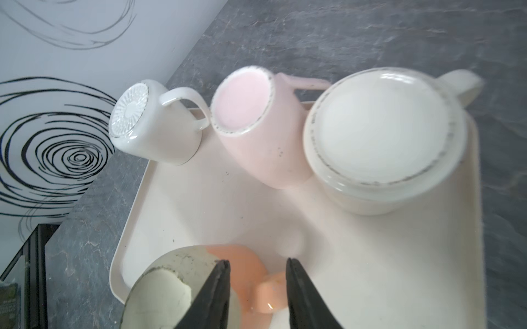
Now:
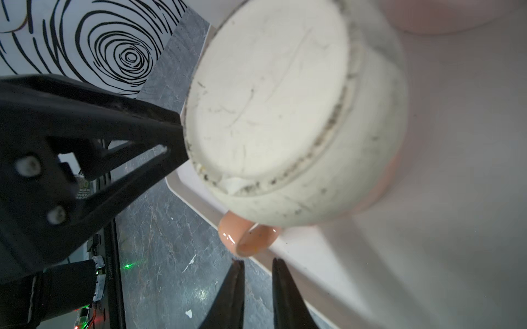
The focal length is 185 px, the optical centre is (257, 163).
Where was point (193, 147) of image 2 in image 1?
moved
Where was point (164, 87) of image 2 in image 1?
[112, 190]
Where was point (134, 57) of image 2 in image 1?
[83, 157]
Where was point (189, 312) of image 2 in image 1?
out of view
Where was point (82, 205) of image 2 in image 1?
moved
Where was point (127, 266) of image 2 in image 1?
out of view
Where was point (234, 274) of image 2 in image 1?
on the gripper
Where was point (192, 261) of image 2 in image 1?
out of view
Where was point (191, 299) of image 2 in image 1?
out of view
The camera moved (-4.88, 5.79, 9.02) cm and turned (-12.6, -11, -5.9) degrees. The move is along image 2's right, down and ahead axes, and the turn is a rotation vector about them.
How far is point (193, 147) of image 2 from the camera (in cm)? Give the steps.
In image 1: it moved, so can't triangulate
Depth ≈ 7.3 cm
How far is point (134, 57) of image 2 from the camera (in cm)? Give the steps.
In image 1: (83, 157)
Lens distortion: small, but non-square pixels can throw off triangulation
Depth ≈ 38.3 cm
